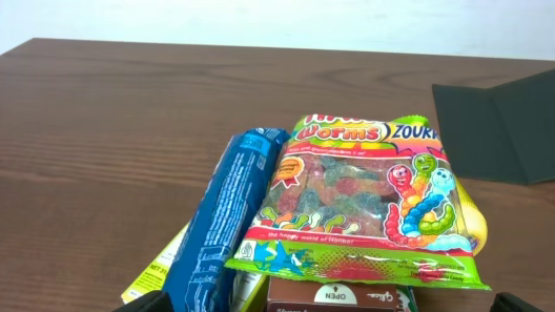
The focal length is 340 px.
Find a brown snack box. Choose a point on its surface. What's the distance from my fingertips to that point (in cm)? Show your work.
Where the fingertips would meet: at (325, 310), depth ~ 9.5 cm
Brown snack box: at (301, 299), depth ~ 19.1 cm
Forward = object depth - fingertip depth = 19.1 - 9.5 = 9.6 cm
Right of the fingertips ~ -1.5 cm
Down from the fingertips ~ 2.8 cm
Total distance = sqrt(forward**2 + right**2 + down**2) = sqrt(9.6**2 + (-1.5)**2 + 2.8**2) = 10.1 cm
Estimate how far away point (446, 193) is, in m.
0.21
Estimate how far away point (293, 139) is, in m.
0.27
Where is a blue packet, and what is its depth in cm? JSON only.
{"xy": [198, 284], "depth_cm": 18.2}
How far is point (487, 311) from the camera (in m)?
0.24
